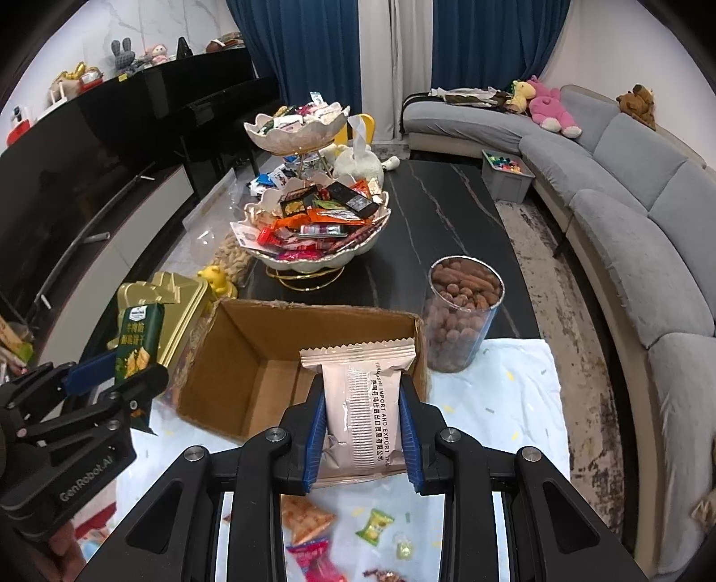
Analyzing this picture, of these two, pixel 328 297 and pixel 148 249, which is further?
pixel 148 249

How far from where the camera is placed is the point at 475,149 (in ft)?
4.612

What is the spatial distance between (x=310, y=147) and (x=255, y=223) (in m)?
0.165

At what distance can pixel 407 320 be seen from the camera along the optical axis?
0.898 feet

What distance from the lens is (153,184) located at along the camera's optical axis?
1.079m

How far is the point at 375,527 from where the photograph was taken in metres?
0.250

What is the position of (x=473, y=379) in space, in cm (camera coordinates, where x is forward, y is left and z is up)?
(37.2, -16.3, -10.5)

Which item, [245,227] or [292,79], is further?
[292,79]

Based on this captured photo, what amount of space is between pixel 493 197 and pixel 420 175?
0.870 metres

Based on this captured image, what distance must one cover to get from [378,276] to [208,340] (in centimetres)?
32.9

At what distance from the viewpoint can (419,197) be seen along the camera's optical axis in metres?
0.683

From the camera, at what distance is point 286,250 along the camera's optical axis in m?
0.440

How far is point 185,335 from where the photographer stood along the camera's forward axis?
33.7 cm

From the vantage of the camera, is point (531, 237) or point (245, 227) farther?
point (531, 237)

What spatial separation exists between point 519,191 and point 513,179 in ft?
0.291

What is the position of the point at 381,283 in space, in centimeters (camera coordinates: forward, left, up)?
(50.2, -3.5, 4.6)

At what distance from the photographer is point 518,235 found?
119.2cm

